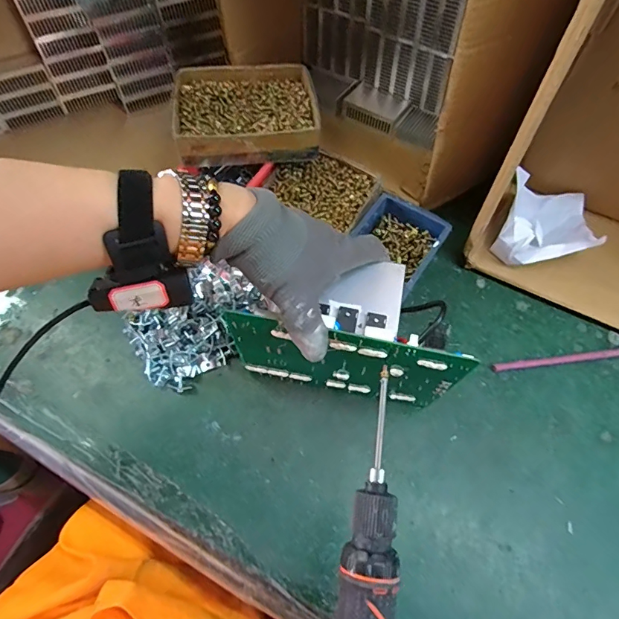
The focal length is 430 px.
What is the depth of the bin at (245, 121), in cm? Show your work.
Edges: (172, 117), (319, 111)
Real span ~ 18.9 cm
Apparent span = sqrt((319 - 172)**2 + (117 - 111)**2) = 147 px
Distance = focal length * real span / apparent span = 430 * 18.9 / 147 = 55.3 cm
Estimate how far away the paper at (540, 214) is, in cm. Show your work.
Edges: (494, 241), (605, 240)
Real span ~ 13.8 cm
Apparent span = sqrt((605 - 494)**2 + (241 - 240)**2) = 111 px
Distance = focal length * real span / apparent span = 430 * 13.8 / 111 = 53.5 cm
